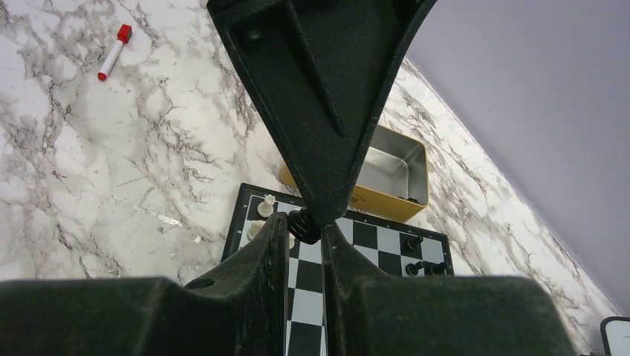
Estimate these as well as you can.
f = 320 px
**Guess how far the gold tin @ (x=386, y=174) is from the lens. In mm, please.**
approximately 480 millimeters

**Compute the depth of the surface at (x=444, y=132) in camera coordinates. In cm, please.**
approximately 59.4 centimeters

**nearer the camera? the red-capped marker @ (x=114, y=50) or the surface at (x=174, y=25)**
the red-capped marker @ (x=114, y=50)

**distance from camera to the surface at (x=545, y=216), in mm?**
approximately 564 millimeters

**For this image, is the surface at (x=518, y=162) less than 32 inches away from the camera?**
yes

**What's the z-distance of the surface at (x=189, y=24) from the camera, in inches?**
approximately 20.1 inches

